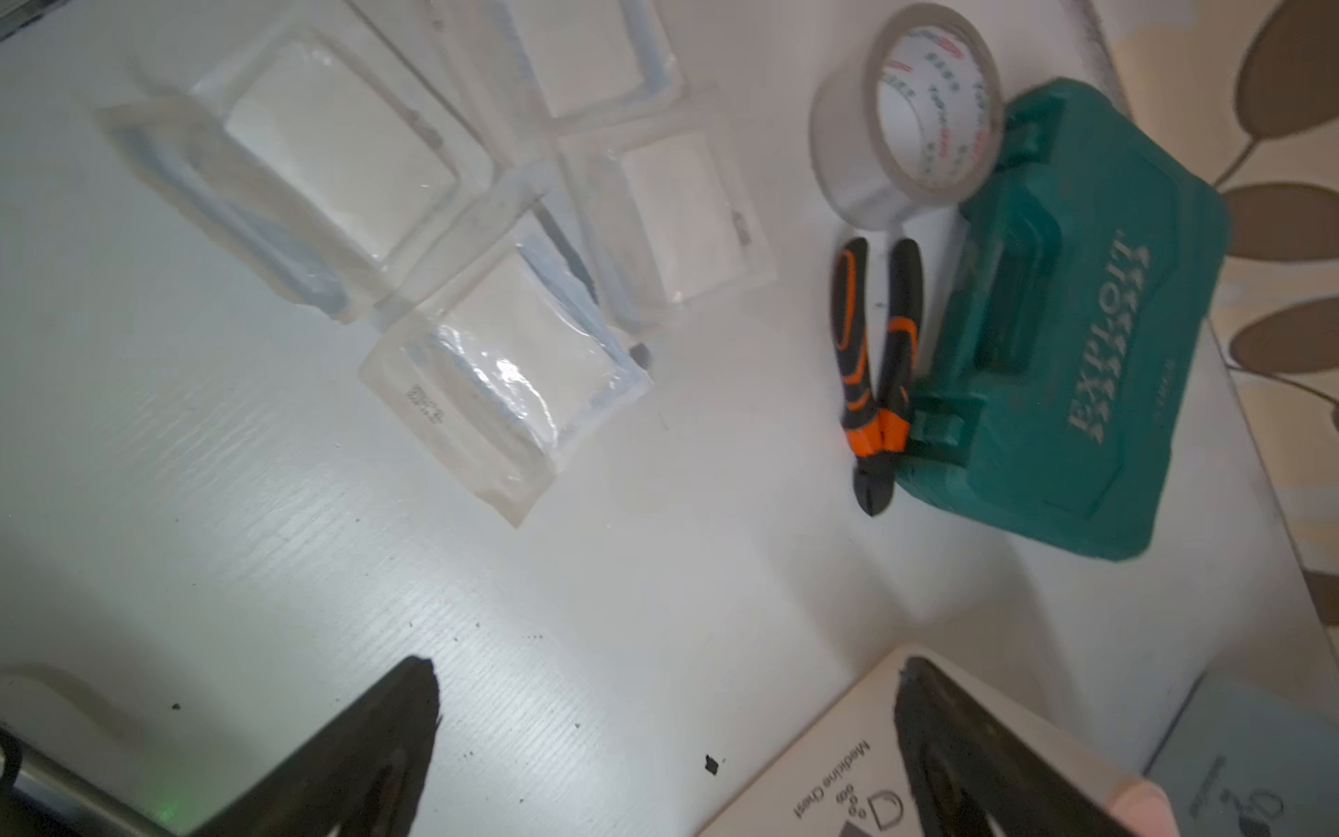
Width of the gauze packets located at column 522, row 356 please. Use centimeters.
10.3 centimeters
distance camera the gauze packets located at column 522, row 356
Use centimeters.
23.2 centimeters
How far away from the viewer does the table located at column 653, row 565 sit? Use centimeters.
26.1 centimeters
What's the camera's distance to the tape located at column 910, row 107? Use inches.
11.5 inches
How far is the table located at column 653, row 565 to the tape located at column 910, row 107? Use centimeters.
30.6 centimeters
